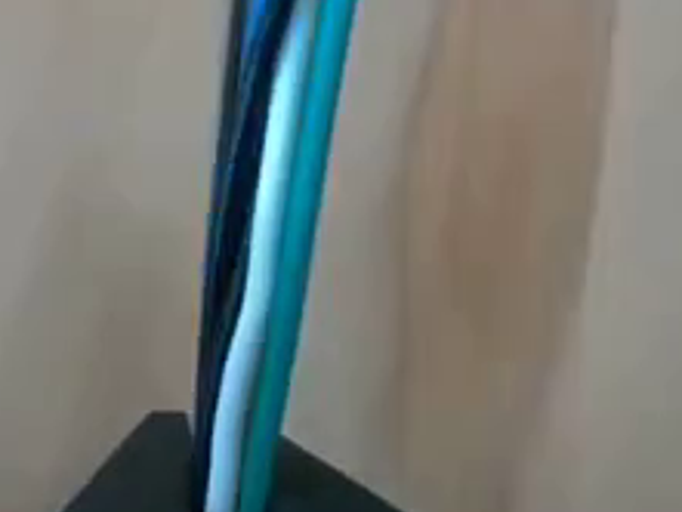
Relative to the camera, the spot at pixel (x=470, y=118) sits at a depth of 13.8 centimetres.
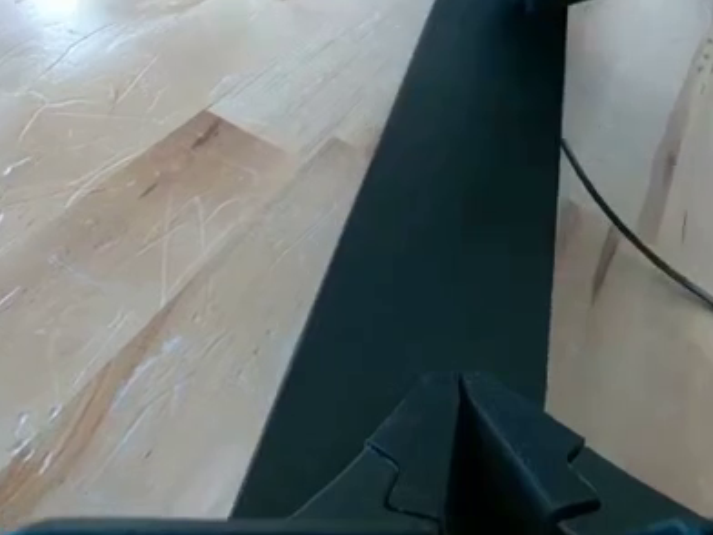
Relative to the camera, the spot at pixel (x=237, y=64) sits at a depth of 24.8 centimetres.
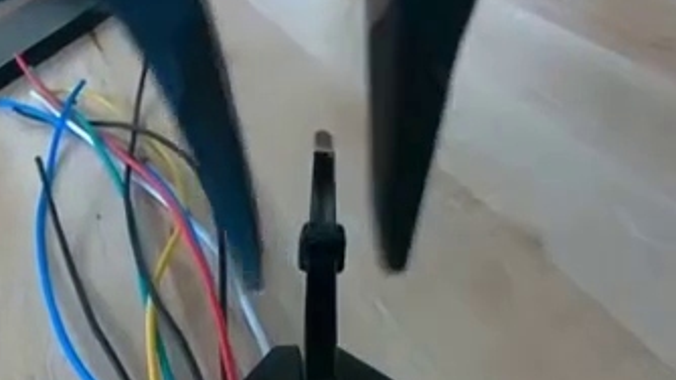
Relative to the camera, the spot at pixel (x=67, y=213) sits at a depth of 23.1 centimetres.
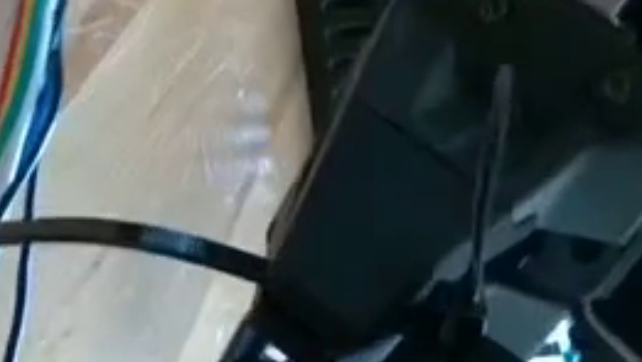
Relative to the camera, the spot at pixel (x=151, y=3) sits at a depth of 27.6 centimetres.
